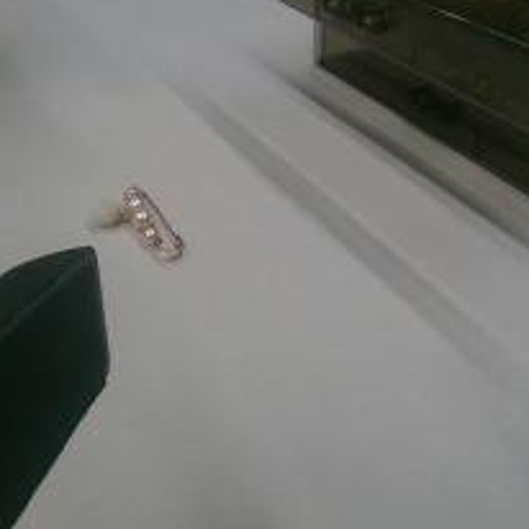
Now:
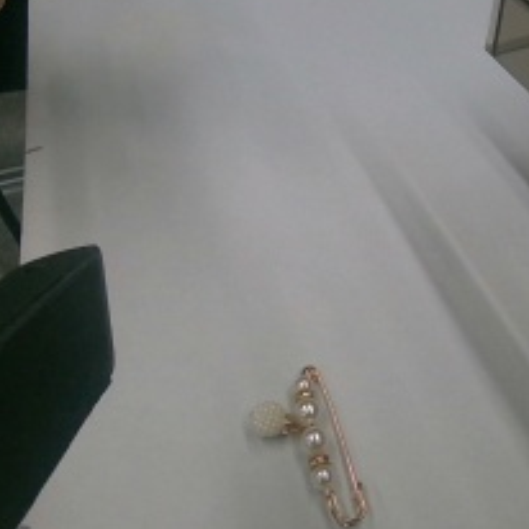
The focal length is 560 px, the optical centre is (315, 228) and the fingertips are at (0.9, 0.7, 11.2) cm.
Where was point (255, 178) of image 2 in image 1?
[83, 100]
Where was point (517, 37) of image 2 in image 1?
out of view
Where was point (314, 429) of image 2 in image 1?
[141, 211]
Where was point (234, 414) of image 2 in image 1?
[76, 216]
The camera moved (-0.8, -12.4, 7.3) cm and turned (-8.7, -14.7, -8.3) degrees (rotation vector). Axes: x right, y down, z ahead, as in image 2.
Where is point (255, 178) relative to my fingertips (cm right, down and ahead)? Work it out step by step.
Match in image 1: (83, 100)
Lens distortion: small
Corrected for the turn = (83, 100) rotated by (8.7, 14.7, 8.3) degrees = (257, -4)
Parallax in y = -4 - 178 = -182 px
Pixels from centre = -4 - 228 = -232 px
Depth = (focal length · move down - pixels from centre · move ahead) / parallax = (560 · (-12.4) - (-232) · 7.3) / (-182) = (-6944 - (-1693.6)) / (-182) = -5250.4 / (-182) = 28.8 cm
Right of the camera = (x - centre x) · depth / focal length = (255 - 315) · 28.8 / 560 = -3.1 cm
Down from the camera = (y - centre y) · depth / focal length = (178 - 228) · 28.8 / 560 = -2.6 cm
From the fingertips = (right, down, depth) - fingertips = (-3.1, -2.6, 28.8) - (0.9, 0.7, 11.2) = (-4.0, -3.3, 17.6) cm
If I closed now, would that point be between the fingertips? no
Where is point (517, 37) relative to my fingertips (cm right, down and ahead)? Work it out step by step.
Match in image 1: out of view, so can't triangulate
Depth by eye ≈ 20.9 cm
Right of the camera = (x - centre x) · depth / focal length = (517 - 315) · 20.9 / 560 = 7.5 cm
Down from the camera = (y - centre y) · depth / focal length = (37 - 228) · 20.9 / 560 = -7.1 cm
From the fingertips = (right, down, depth) - fingertips = (7.5, -7.1, 20.9) - (0.9, 0.7, 11.2) = (6.6, -7.8, 9.7) cm
If I closed now, would that point be between the fingertips? no
